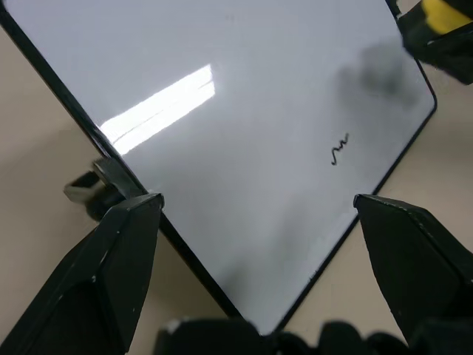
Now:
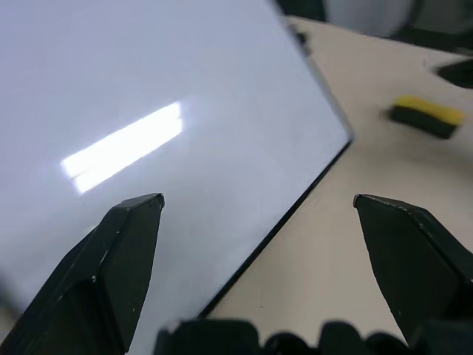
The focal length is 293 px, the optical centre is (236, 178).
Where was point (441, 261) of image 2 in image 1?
on the gripper
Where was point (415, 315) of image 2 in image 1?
on the gripper
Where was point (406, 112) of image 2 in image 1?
out of view
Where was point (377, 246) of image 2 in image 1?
on the gripper
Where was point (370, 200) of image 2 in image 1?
on the gripper
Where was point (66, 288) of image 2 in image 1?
on the gripper
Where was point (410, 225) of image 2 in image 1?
on the gripper
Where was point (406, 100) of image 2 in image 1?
out of view
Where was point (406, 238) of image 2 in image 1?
on the gripper
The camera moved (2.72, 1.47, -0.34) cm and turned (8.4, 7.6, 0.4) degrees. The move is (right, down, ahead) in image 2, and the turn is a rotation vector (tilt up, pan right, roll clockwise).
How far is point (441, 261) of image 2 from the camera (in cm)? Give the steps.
Match in image 1: it moves with the camera, so can't triangulate
Depth by eye ≈ 6.3 cm
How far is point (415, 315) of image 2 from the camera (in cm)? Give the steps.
Match in image 1: it moves with the camera, so can't triangulate
Depth by eye ≈ 7.1 cm
